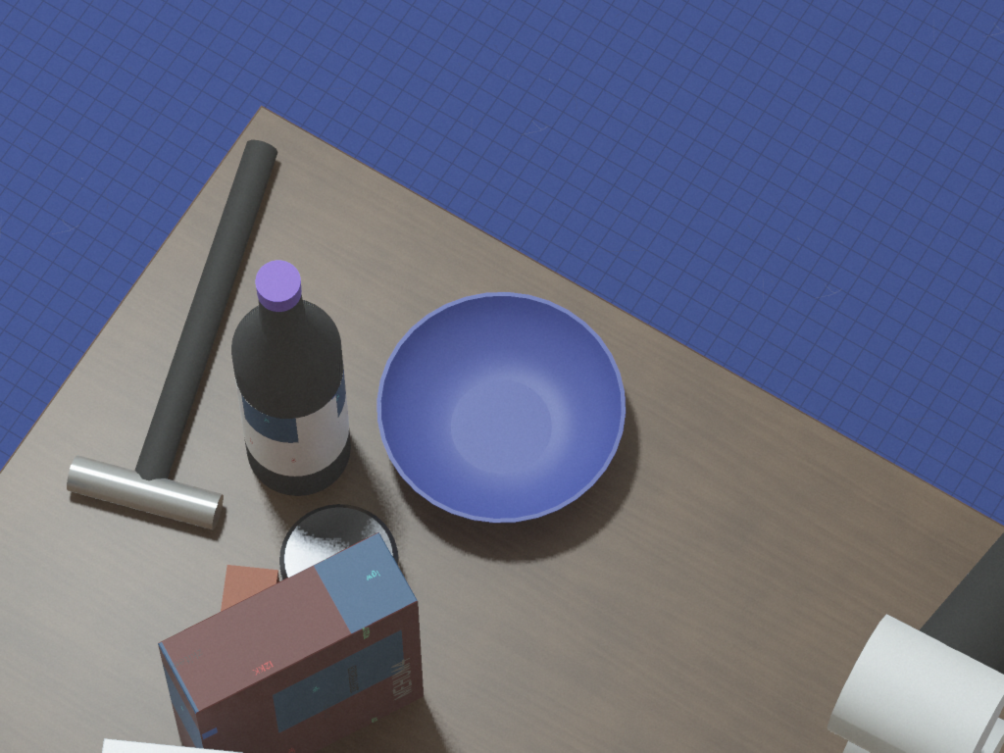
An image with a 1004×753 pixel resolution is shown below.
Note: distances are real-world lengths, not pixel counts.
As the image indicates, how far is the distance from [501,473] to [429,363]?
97 mm

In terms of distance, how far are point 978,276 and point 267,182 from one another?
1172 mm

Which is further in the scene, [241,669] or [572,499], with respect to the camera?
[572,499]

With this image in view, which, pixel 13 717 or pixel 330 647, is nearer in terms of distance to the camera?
pixel 330 647

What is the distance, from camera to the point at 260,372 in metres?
2.976

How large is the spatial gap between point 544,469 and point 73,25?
132.0 cm

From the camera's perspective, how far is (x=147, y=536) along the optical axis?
314.8 cm

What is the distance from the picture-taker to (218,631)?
2.905 meters

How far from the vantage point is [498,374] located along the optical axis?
3191mm

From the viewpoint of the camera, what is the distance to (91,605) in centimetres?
312.8

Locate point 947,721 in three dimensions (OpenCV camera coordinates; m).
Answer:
(0.270, 0.209, 2.645)

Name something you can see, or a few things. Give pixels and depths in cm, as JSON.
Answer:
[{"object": "bowl", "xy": [501, 407], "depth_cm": 318.2}, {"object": "hammer", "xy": [186, 370], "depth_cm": 317.0}]

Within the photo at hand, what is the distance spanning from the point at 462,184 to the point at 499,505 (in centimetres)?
115.7

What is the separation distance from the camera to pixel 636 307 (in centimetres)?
421.1

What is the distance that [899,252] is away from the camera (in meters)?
4.233

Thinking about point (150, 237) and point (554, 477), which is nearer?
point (554, 477)

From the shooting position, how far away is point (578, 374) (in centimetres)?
317.8

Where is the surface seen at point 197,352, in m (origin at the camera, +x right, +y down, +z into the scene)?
(-0.222, -0.017, 3.177)
